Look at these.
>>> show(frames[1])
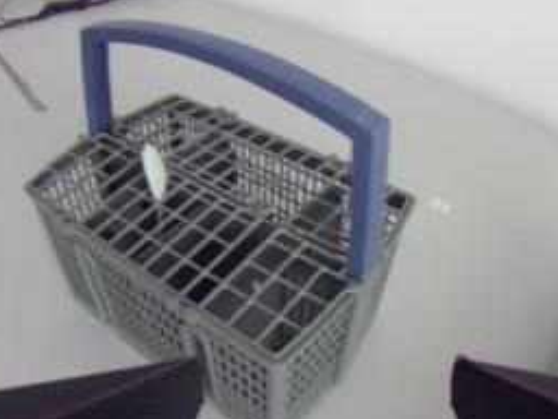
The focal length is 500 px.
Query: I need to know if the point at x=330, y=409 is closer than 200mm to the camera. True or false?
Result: False
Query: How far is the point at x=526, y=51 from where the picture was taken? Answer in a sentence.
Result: The point at x=526, y=51 appears at a camera distance of 596mm.
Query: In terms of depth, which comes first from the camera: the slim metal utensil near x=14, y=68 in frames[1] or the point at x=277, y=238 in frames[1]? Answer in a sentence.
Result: When the slim metal utensil near x=14, y=68 in frames[1] and the point at x=277, y=238 in frames[1] are compared by distance to the camera, the closer is the point at x=277, y=238 in frames[1].
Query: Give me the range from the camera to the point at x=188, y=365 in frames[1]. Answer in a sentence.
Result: The camera is separated from the point at x=188, y=365 in frames[1] by 103mm.
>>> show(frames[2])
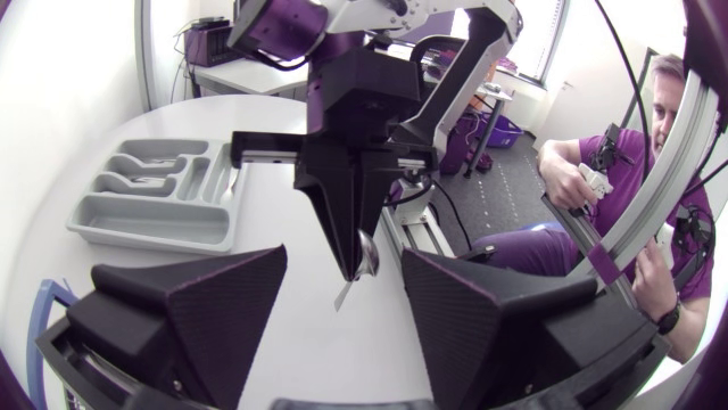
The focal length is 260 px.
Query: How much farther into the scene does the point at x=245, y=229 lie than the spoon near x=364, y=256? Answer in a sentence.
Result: Compared with the spoon near x=364, y=256, the point at x=245, y=229 is farther from the lens by 234mm.
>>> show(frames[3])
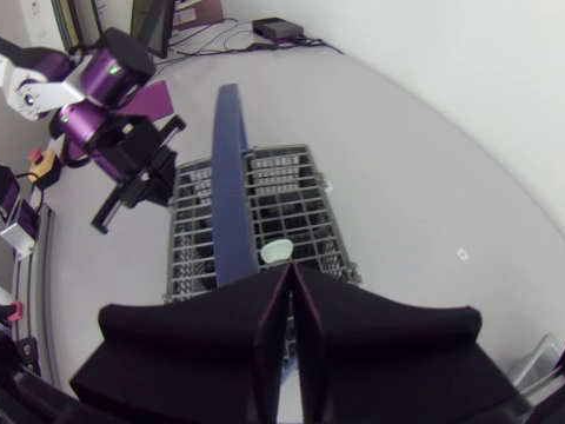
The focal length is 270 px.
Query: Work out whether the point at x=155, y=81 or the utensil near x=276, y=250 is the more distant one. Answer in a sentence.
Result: Of the point at x=155, y=81 and the utensil near x=276, y=250, the one farther from the camera is the point at x=155, y=81.
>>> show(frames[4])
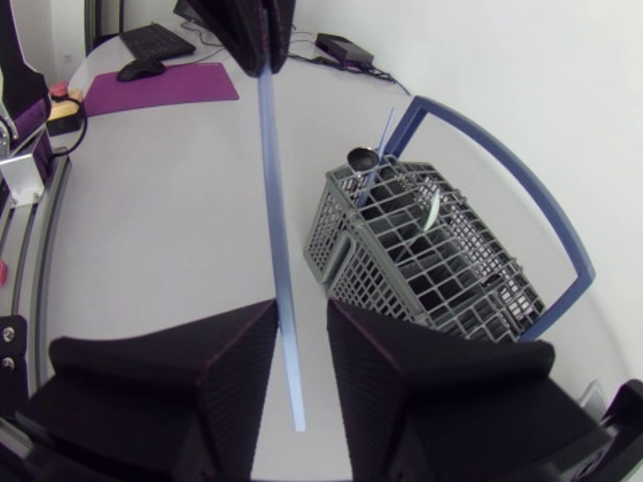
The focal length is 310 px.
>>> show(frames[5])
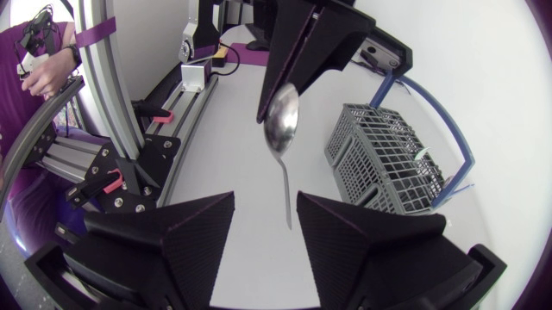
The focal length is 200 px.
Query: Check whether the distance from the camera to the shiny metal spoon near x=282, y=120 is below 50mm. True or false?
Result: False
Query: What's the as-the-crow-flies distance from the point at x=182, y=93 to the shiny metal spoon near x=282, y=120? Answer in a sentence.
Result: The Euclidean distance from the point at x=182, y=93 to the shiny metal spoon near x=282, y=120 measures 409mm.
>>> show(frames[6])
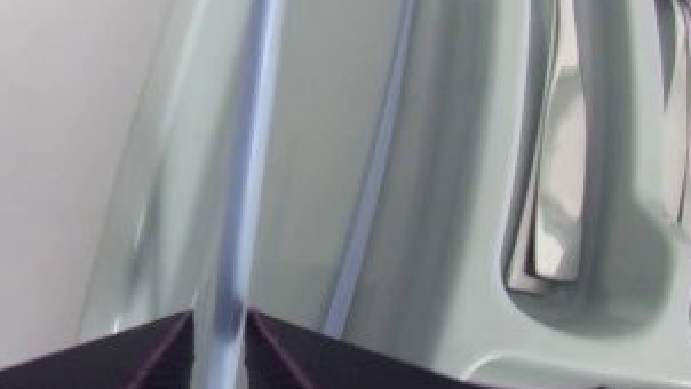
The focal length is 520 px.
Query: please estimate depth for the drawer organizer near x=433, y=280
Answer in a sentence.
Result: Looking through the camera, the drawer organizer near x=433, y=280 is about 131mm away.
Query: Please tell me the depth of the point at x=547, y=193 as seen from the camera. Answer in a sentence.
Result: The point at x=547, y=193 has a depth from the camera of 166mm.
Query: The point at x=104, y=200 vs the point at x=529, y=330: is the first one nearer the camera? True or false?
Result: False
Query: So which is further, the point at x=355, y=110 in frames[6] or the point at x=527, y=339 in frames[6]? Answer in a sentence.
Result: Of the point at x=355, y=110 in frames[6] and the point at x=527, y=339 in frames[6], the more distant from the viewpoint is the point at x=355, y=110 in frames[6].
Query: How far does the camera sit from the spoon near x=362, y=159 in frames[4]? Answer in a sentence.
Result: The spoon near x=362, y=159 in frames[4] has a depth from the camera of 266mm.
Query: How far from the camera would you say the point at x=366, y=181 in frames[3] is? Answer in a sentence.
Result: The picture puts the point at x=366, y=181 in frames[3] at a depth of 413mm.
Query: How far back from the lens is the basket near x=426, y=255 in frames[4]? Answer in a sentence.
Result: The basket near x=426, y=255 in frames[4] has a depth from the camera of 236mm.
